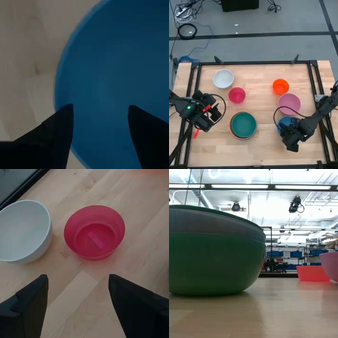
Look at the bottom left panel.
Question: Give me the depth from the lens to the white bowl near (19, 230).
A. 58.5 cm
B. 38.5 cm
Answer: B

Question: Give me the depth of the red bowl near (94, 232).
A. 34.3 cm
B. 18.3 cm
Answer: A

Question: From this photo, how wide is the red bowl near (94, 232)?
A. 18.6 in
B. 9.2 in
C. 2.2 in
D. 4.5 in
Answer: D

